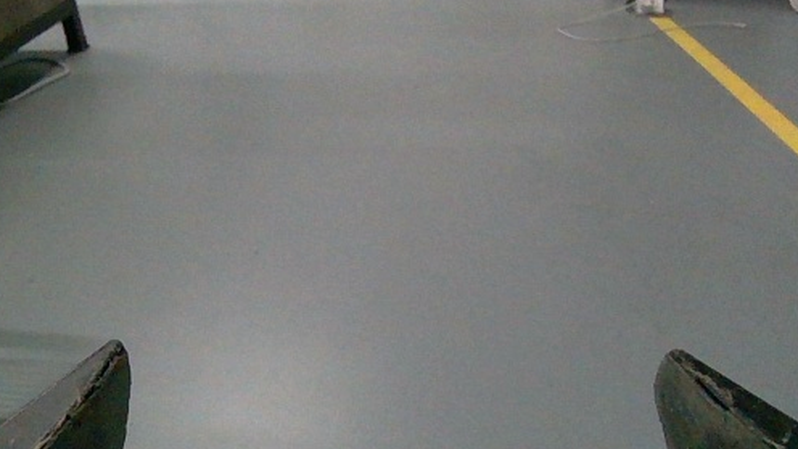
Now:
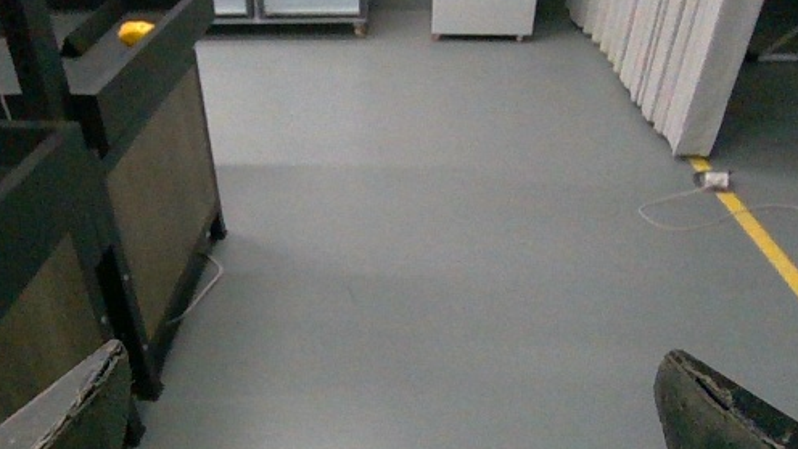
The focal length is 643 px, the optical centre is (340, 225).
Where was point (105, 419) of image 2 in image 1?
on the gripper
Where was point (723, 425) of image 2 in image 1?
on the gripper
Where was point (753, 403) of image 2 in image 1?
on the gripper
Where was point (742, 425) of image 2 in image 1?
on the gripper
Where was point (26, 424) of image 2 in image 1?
on the gripper
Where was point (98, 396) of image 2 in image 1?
on the gripper
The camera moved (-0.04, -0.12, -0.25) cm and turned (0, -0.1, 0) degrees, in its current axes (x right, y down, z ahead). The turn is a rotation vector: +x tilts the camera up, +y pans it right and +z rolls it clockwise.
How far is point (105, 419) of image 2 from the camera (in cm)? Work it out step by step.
Match in image 1: it moves with the camera, so can't triangulate
Estimated depth ≈ 8.9 cm
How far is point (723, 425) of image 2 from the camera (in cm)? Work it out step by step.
Match in image 1: it moves with the camera, so can't triangulate
Estimated depth ≈ 8.3 cm
